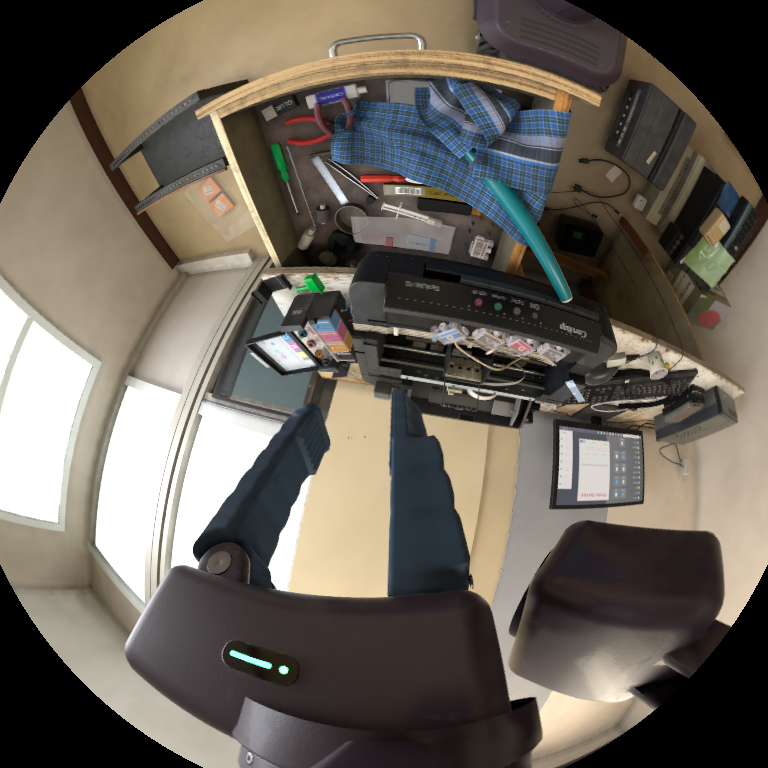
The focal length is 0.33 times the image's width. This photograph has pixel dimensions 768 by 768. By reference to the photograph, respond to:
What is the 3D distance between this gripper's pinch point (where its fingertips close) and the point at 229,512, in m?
0.134

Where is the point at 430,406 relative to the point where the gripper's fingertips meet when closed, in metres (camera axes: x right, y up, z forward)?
(0.097, -0.030, 0.376)

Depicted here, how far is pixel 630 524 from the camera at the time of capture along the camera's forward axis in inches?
21.59

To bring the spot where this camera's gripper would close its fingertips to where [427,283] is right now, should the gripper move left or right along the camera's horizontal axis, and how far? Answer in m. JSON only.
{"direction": "right", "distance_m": 0.050}

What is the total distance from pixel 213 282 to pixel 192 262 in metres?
0.301

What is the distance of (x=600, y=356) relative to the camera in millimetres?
322

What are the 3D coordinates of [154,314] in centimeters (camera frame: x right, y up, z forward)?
(-162.7, 49.3, 124.7)

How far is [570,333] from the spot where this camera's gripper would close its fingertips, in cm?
29.5

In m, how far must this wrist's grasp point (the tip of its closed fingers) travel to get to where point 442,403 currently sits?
0.301

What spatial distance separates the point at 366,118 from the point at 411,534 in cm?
45.8

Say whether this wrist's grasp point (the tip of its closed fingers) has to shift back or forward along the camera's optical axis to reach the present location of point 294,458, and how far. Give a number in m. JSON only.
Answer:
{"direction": "back", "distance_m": 0.049}

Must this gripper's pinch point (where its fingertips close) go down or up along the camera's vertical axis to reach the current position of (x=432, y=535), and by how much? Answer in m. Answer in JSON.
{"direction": "down", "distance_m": 0.022}

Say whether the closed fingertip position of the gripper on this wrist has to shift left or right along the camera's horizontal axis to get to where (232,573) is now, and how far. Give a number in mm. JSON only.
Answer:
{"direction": "left", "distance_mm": 58}

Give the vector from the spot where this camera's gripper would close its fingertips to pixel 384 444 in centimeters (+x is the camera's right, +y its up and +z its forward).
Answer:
(-0.6, -16.5, 58.0)

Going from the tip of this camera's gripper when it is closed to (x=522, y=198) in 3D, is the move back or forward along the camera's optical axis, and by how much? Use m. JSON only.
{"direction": "forward", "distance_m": 0.050}

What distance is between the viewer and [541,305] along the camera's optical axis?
0.299 metres

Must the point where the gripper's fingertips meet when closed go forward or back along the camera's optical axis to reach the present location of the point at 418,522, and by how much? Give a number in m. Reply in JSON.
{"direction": "back", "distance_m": 0.124}

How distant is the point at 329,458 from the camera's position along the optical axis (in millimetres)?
764

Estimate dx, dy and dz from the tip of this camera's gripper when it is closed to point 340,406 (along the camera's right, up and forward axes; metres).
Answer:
(-0.151, -0.053, 0.640)

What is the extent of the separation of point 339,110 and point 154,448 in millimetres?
1485
